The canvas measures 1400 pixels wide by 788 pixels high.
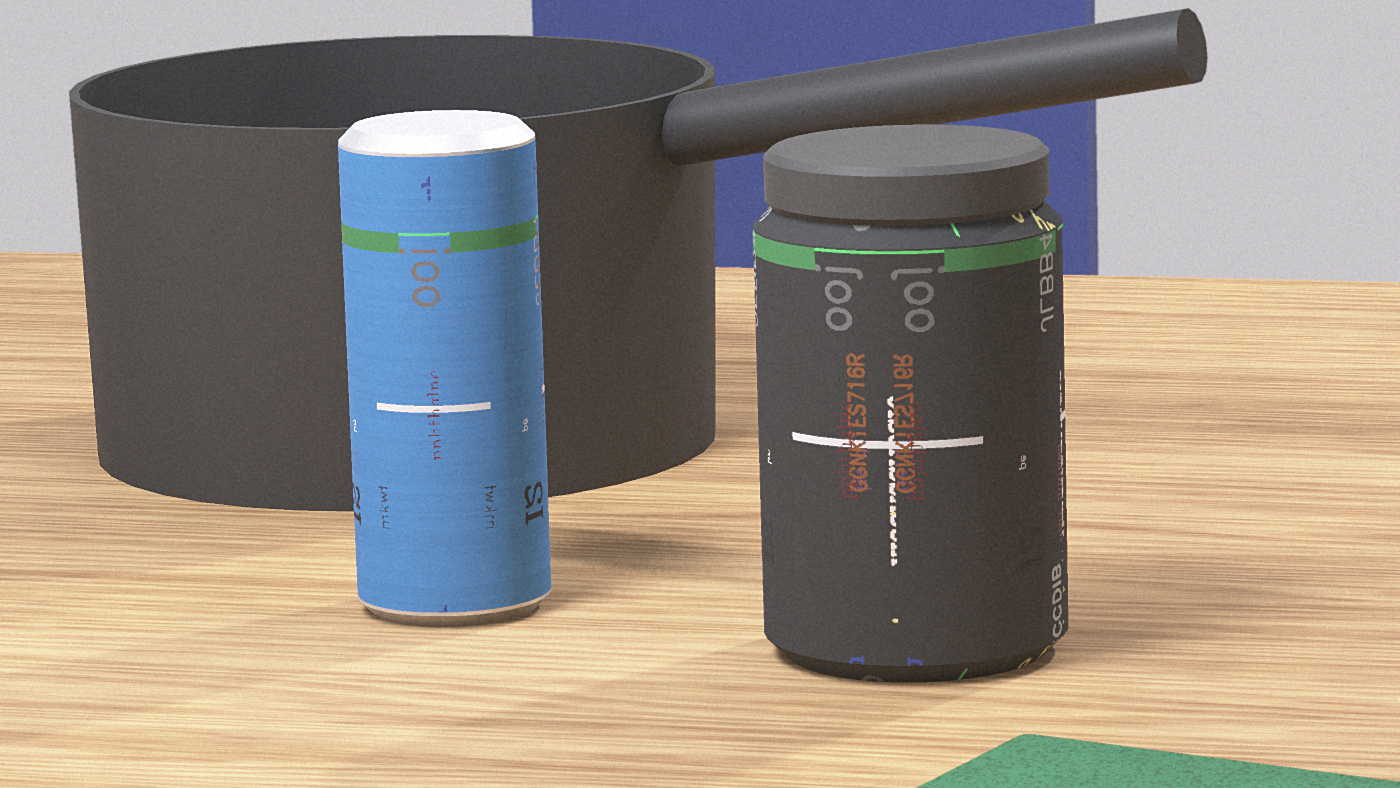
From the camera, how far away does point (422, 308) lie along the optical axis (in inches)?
55.30

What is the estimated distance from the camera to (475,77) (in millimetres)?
1733

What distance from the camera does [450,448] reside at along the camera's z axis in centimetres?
141.2

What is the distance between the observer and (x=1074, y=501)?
5.094 feet

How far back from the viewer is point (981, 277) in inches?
52.41

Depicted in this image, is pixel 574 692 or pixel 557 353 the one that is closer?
pixel 574 692

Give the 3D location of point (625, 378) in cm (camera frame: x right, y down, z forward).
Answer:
(-2.2, -0.5, 158.8)

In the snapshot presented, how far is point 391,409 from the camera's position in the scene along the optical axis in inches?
55.65

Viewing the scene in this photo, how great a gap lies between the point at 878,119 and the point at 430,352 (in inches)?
8.13

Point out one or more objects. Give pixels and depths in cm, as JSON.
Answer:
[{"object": "pot", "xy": [617, 222], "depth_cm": 157.6}, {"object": "jar", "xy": [911, 402], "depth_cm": 133.4}]

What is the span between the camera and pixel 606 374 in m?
1.58

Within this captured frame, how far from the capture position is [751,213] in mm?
4694

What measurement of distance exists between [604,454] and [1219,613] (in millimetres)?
243

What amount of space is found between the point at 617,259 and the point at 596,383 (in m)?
0.04

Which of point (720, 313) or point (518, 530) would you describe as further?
point (720, 313)

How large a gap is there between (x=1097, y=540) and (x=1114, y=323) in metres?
0.32

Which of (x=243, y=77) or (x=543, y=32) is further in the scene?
(x=543, y=32)

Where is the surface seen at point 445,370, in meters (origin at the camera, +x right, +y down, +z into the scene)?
(-0.068, -0.006, 1.408)
